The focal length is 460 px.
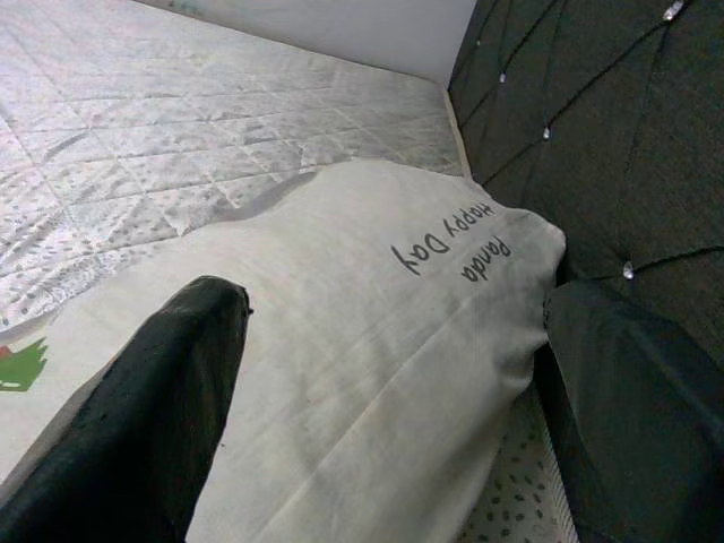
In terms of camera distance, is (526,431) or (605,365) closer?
(605,365)

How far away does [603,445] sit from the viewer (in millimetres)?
81

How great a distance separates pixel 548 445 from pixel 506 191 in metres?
0.372

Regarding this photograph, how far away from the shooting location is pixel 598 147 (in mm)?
478

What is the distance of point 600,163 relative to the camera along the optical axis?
18.51 inches

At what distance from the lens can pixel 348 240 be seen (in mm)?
357

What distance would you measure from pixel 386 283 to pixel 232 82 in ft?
2.522

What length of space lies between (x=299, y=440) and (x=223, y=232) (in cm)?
18.6

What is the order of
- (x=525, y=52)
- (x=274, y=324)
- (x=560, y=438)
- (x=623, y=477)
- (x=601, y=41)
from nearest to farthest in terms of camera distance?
(x=623, y=477)
(x=274, y=324)
(x=560, y=438)
(x=601, y=41)
(x=525, y=52)

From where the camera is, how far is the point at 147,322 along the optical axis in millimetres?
74

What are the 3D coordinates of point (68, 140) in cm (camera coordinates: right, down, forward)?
(-42.0, -18.1, 65.4)

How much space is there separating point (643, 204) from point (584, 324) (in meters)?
0.374

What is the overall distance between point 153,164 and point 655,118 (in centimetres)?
61.3

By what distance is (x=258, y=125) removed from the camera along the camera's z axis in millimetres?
818

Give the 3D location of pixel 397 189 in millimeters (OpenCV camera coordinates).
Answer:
(34, -77, 451)

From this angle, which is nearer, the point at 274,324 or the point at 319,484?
the point at 319,484

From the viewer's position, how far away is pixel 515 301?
15.28 inches

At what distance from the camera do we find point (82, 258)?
0.499 m

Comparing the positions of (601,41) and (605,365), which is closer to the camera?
(605,365)

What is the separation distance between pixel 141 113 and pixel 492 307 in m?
0.674

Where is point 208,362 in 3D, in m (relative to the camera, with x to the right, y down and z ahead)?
(-0.026, 0.016, 0.077)

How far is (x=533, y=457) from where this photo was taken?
435 millimetres

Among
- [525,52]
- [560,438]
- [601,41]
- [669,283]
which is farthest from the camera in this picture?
[525,52]
